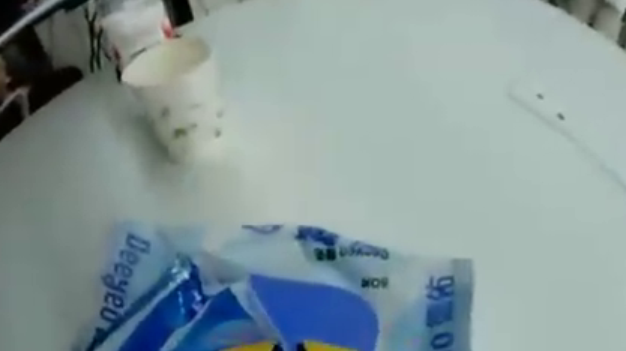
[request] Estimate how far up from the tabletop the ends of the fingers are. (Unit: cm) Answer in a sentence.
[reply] I'd estimate 3.1 cm.
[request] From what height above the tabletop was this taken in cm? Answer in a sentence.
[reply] The camera is at 16.6 cm.
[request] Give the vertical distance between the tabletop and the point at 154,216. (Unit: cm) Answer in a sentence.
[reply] Its height is 0.0 cm.
